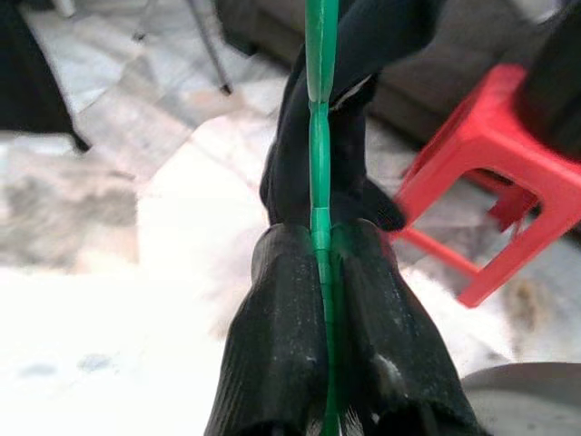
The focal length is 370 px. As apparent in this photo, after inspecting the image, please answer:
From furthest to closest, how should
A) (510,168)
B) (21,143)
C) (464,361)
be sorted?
(21,143), (464,361), (510,168)

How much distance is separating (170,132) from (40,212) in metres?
0.406

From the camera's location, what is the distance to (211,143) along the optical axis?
1109 millimetres

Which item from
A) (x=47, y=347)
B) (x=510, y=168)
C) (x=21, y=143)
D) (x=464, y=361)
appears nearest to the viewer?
(x=510, y=168)

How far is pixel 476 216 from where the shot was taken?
1.099 m

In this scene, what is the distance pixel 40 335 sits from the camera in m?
0.771

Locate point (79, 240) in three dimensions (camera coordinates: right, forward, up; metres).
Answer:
(-0.518, 0.890, -0.053)

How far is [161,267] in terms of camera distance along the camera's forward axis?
884mm

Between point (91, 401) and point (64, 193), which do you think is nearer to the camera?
point (91, 401)

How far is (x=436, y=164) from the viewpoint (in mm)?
741

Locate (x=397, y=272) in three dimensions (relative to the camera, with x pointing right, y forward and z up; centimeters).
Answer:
(2.0, 7.0, -1.0)

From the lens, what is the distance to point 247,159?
1.097m

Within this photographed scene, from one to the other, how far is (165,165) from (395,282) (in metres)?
1.058

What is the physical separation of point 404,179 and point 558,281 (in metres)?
0.507

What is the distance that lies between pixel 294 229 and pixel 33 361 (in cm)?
88.9

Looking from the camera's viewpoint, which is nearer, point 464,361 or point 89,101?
point 464,361

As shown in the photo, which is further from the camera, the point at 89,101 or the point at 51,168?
the point at 89,101

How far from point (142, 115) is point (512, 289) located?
3.857 ft

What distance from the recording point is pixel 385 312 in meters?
0.060

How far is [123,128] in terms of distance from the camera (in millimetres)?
1090

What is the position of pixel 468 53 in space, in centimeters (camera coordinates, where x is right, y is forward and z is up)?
(42.1, 87.9, 39.7)

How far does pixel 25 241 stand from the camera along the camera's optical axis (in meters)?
0.870

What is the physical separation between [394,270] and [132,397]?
2.708 feet
